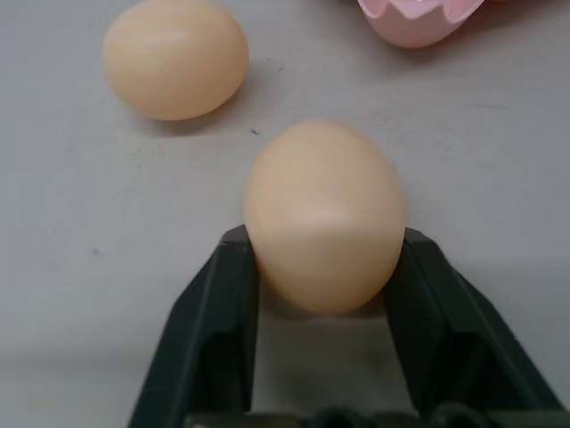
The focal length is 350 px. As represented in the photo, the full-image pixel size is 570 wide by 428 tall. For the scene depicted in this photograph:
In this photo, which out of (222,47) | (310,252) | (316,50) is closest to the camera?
(310,252)

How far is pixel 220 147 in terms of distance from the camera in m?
0.122

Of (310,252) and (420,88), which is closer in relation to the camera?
(310,252)

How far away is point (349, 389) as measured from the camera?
0.253ft

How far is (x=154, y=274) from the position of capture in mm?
100

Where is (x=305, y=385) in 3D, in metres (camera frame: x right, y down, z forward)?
(0.005, 0.038, 0.079)

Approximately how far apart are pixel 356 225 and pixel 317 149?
20 millimetres

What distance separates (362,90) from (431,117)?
27 mm

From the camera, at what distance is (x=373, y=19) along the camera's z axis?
0.396ft

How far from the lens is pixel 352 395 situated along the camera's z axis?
0.251 ft

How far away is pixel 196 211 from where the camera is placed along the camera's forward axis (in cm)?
11.0

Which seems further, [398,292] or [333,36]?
[333,36]

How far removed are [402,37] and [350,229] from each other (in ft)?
0.288

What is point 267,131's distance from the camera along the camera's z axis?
0.407 feet

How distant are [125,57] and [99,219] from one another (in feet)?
0.168

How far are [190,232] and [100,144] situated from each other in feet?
0.183

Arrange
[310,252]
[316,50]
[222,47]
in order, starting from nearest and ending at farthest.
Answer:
[310,252] < [222,47] < [316,50]

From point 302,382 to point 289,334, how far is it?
1.1 cm

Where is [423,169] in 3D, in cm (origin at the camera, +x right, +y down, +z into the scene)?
(4.4, -1.5, 11.0)

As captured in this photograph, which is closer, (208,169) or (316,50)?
(208,169)

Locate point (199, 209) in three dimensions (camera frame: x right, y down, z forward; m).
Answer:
(-0.027, -0.002, 0.110)

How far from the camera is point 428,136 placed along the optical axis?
11.7cm

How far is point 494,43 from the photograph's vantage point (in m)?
0.136
